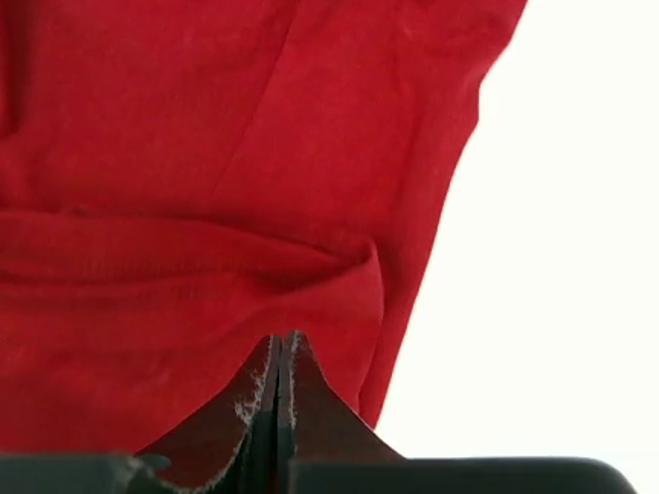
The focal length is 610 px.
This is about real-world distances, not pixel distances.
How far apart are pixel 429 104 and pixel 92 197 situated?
0.460ft

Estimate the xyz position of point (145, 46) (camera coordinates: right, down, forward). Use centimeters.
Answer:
(-7.2, -7.9, 23.7)

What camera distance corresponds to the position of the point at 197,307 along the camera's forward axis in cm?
24.3

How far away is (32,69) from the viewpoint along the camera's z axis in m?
0.234

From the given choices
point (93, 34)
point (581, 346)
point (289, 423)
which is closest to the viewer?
point (289, 423)

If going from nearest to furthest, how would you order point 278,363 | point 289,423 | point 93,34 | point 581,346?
point 289,423, point 278,363, point 93,34, point 581,346

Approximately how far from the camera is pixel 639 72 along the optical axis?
0.832 ft

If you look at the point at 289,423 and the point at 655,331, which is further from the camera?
the point at 655,331

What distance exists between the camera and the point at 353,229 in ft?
0.813

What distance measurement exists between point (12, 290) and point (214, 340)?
0.087m

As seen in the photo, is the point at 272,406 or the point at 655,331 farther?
the point at 655,331

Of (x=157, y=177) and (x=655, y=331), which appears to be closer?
(x=157, y=177)

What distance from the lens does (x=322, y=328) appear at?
251 millimetres

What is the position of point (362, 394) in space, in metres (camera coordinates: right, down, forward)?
(0.014, 0.064, 0.260)

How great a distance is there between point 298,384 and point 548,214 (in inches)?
7.25

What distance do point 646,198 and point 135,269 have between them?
21.4cm

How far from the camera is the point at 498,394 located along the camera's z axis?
264mm

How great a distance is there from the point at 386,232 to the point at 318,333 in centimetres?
5.0

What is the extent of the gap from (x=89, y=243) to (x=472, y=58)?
171 mm

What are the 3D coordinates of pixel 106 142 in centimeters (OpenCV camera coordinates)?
(-8.8, -4.1, 23.6)

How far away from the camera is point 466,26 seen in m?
0.244

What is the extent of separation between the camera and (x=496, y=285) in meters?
0.260

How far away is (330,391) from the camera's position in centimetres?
10.4
